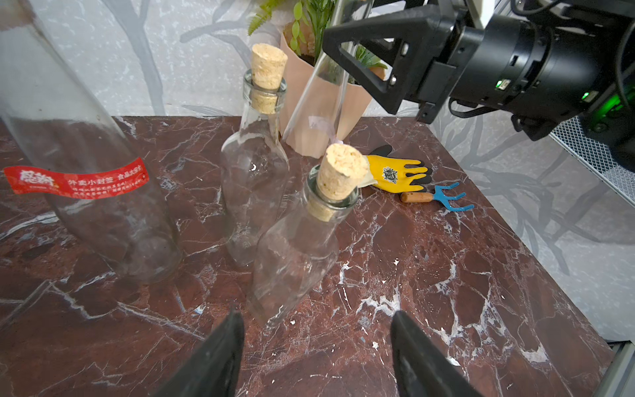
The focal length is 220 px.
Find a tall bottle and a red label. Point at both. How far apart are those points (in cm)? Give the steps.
Tall bottle: at (254, 161), depth ≈ 18.7 cm
Red label: at (133, 172), depth ≈ 17.2 cm
Offset in the image plane ≈ 9.0 cm
Depth offset = 18.7 − 17.2 = 1.5 cm
Straight-line distance = √(offset in the image plane² + depth offset²) = √(9.0² + 1.5²) = 9.1 cm
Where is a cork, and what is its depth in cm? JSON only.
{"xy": [270, 58], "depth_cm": 13.6}
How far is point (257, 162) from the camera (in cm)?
18.8
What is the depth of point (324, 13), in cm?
35.1
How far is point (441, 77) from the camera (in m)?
0.156
